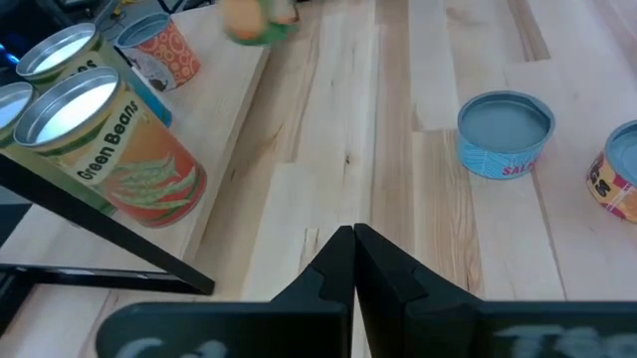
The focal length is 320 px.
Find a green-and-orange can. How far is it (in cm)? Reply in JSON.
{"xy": [90, 127], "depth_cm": 17.9}
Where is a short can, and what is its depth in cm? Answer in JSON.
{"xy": [505, 118], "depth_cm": 24.8}
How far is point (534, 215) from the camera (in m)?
0.226
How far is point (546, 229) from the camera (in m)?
0.219
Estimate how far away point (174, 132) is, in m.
0.320
